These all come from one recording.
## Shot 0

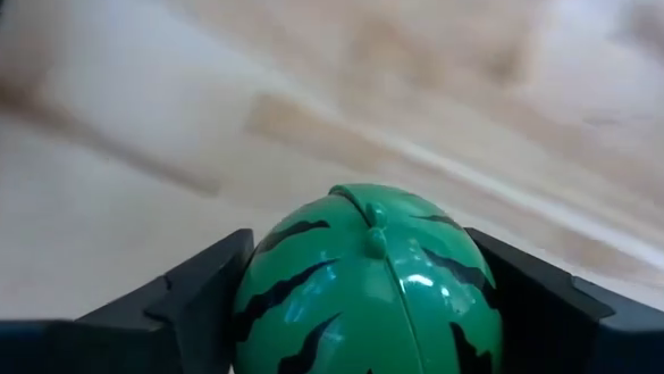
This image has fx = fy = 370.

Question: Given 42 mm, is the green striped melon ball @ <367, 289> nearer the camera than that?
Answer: No

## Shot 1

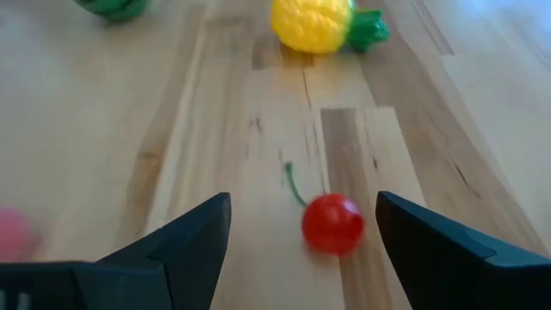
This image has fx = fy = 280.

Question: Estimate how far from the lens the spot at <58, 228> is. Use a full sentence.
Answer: The depth of the spot at <58, 228> is 131 mm.

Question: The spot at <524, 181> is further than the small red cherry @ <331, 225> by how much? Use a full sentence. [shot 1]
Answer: The depth of the spot at <524, 181> minus the depth of the small red cherry @ <331, 225> comes out to 25 mm.

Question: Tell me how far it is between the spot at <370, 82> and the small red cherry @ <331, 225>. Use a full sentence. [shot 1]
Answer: The spot at <370, 82> and the small red cherry @ <331, 225> sit about 110 mm from each other.

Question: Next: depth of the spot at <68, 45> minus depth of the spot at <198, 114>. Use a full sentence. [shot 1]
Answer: The depth of the spot at <68, 45> exceeds that of the spot at <198, 114> by 49 mm.

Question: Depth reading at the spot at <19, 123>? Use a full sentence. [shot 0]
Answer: Relative to the camera, the spot at <19, 123> sits at a depth of 118 mm.

